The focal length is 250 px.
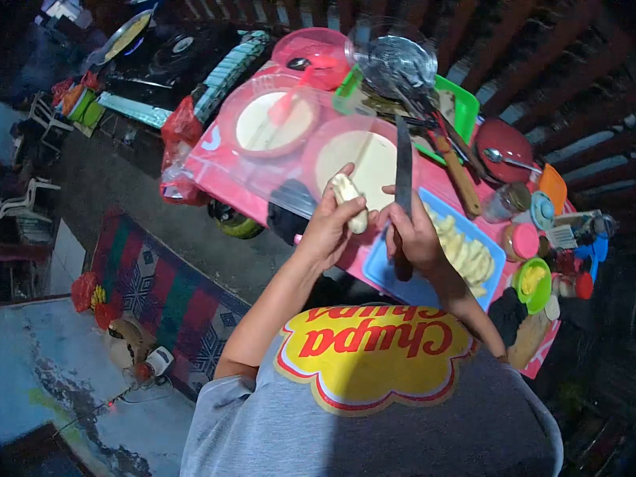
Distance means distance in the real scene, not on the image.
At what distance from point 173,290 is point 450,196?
151.8 centimetres

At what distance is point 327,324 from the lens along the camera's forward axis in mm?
250

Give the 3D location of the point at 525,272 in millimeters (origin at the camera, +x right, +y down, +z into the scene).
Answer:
(526, 81, 449)

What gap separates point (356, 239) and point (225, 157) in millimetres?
391

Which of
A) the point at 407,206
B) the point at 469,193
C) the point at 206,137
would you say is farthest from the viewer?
the point at 206,137

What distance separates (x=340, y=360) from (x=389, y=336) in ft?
0.19

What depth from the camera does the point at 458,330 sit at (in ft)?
0.73

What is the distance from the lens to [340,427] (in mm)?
140

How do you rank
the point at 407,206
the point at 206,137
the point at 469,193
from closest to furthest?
the point at 407,206 → the point at 469,193 → the point at 206,137

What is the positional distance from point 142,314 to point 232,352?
153.1 centimetres

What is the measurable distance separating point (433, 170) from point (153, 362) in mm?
1780

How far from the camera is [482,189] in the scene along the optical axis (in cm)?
54.3

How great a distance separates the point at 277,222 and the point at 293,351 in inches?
13.52

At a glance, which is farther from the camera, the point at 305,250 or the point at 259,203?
the point at 259,203

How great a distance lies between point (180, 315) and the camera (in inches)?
51.35

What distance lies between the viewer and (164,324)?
4.271 feet

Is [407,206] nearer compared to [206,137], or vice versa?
[407,206]

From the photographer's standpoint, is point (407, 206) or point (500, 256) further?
point (500, 256)

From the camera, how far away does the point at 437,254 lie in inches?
11.52

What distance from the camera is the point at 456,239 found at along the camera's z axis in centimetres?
48.7

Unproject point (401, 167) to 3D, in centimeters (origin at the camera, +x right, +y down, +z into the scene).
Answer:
(10.0, -8.5, 27.3)

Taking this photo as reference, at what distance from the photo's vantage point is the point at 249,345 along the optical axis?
11.89 inches

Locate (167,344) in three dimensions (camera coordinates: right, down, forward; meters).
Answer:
(-0.991, 0.685, 1.267)
